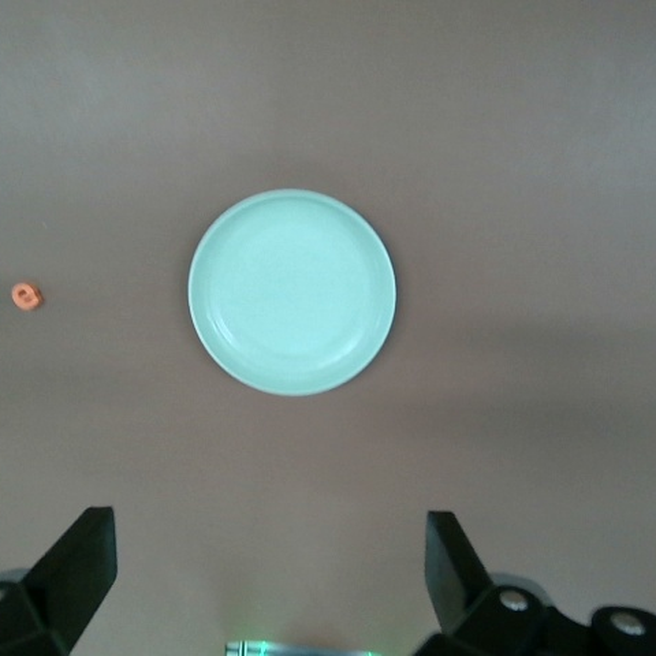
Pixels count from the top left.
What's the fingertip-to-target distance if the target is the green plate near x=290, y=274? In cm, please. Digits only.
37
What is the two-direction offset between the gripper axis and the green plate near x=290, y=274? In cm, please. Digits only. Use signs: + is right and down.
-1, -7
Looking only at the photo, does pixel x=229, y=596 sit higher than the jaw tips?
no
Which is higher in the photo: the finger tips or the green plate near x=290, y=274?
the green plate near x=290, y=274
